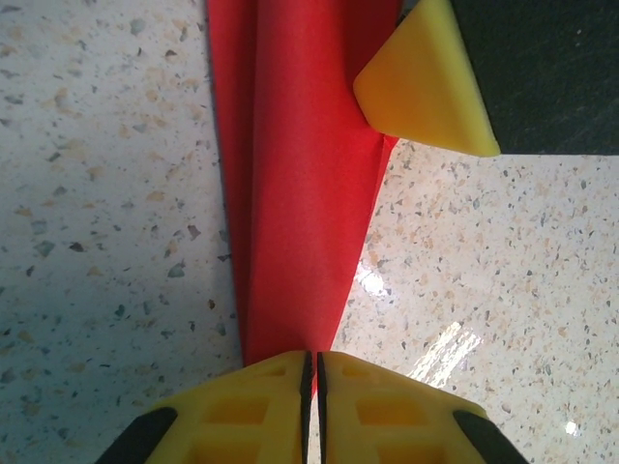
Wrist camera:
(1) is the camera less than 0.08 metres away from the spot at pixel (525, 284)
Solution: nope
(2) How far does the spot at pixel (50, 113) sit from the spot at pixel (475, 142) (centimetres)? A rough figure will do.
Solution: approximately 9 centimetres
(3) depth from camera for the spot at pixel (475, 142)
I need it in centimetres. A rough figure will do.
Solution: approximately 8 centimetres
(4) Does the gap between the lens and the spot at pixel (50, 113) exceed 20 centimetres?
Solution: nope
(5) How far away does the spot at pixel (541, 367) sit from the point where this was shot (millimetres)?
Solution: approximately 151 millimetres
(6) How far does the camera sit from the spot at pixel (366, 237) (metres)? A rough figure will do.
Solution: approximately 0.11 metres
